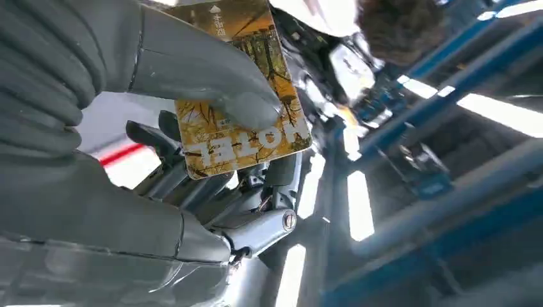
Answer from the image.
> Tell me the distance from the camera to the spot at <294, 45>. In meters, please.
around 2.02 metres
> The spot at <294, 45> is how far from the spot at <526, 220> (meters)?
around 1.92 metres
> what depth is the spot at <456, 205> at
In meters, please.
around 2.19 metres
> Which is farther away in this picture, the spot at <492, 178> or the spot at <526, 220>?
the spot at <492, 178>
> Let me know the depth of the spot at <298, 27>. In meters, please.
around 1.97 metres
